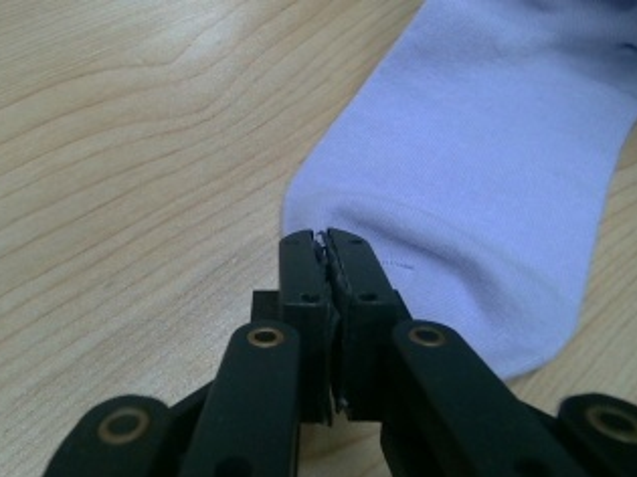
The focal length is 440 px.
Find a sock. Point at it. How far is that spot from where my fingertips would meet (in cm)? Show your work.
Where the fingertips would meet: at (310, 271), depth ≈ 11.4 cm
Sock: at (460, 166), depth ≈ 11.9 cm
Forward = object depth - fingertip depth = 11.9 - 11.4 = 0.5 cm
Right of the fingertips ≈ 4.1 cm
Down from the fingertips ≈ -2.8 cm
Total distance = √(forward² + right² + down²) = √(0.5² + 4.1² + (-2.8)²) = 5.0 cm
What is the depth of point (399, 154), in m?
0.12
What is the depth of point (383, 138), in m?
0.12
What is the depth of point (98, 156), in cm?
13.0
